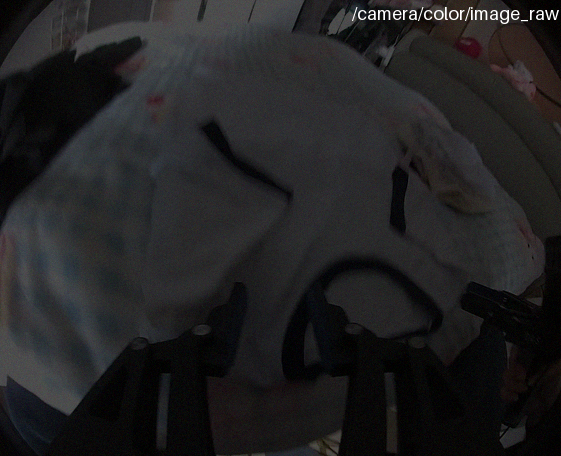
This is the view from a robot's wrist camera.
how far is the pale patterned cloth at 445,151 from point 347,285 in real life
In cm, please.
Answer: approximately 31.6 centimetres
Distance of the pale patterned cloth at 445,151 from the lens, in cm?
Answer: approximately 26.9 centimetres
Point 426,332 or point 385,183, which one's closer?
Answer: point 426,332
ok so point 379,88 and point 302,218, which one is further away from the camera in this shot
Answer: point 379,88
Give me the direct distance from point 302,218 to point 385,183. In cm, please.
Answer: approximately 14.8 centimetres
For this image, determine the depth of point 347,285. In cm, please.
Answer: approximately 16.6 centimetres
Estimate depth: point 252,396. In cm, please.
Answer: approximately 10.7 centimetres
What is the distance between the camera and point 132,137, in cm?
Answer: approximately 18.0 centimetres
